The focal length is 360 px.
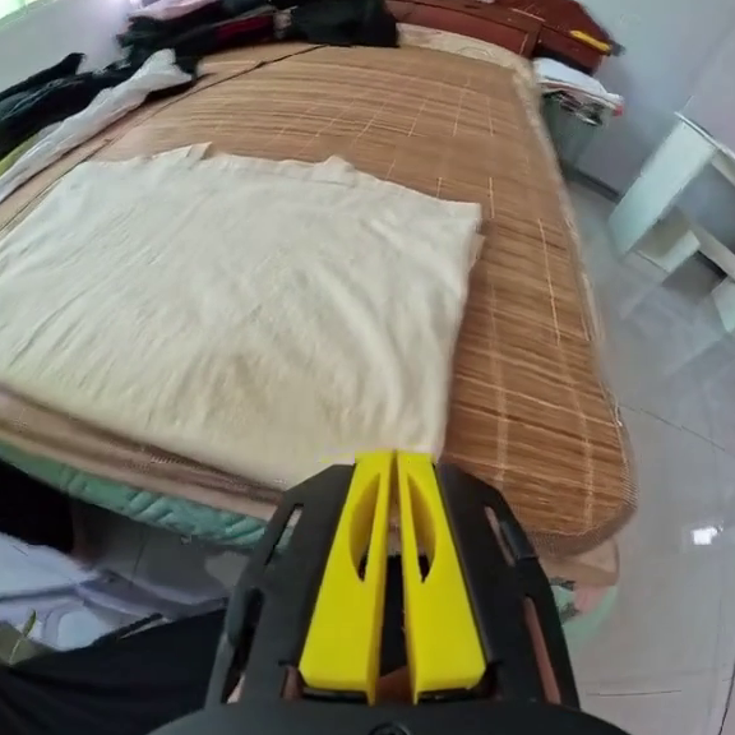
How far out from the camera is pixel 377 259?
0.362 m

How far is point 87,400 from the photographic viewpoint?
21.3 cm

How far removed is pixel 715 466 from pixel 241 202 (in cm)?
190.0

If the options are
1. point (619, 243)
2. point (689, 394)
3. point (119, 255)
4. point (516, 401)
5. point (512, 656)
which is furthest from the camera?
point (619, 243)

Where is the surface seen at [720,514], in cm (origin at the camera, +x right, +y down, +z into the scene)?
(150.2, 49.5, 95.1)

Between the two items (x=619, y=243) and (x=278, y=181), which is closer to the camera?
(x=278, y=181)

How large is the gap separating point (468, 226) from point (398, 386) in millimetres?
269

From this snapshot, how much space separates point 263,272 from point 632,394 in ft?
4.768

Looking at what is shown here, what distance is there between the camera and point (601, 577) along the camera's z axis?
0.230 m

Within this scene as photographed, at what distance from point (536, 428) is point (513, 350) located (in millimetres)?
92

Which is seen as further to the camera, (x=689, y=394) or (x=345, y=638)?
(x=689, y=394)

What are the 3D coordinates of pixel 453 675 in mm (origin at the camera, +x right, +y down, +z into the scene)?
(15, 53, 45)

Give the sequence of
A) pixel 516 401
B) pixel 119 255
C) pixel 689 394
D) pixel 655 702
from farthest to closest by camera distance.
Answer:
1. pixel 689 394
2. pixel 655 702
3. pixel 119 255
4. pixel 516 401

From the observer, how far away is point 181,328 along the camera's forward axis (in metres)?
0.260

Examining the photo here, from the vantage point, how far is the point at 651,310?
1.569 m

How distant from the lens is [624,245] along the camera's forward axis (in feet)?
5.537

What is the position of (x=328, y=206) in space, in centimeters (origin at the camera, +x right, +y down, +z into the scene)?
(-4.8, -19.7, 42.6)

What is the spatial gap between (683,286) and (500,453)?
2641 mm

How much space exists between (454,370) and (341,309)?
4.08 inches

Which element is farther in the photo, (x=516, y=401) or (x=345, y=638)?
(x=516, y=401)

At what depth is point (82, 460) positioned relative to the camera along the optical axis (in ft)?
0.660

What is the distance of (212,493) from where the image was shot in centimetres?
20.2

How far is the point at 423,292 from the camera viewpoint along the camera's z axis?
32.7 centimetres
